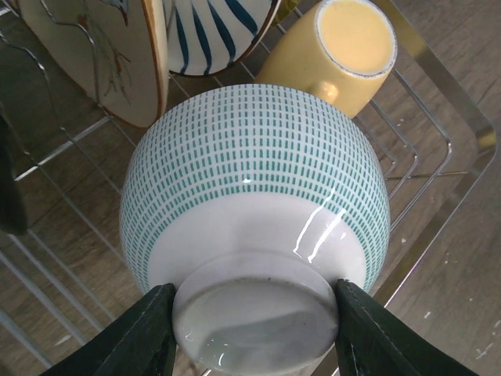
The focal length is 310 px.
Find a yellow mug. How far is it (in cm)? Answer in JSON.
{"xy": [337, 55], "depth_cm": 17.3}
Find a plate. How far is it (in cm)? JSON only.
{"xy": [126, 29], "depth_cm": 16.2}
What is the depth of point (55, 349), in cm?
22.1
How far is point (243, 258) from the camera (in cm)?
7.9
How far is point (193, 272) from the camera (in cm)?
8.1
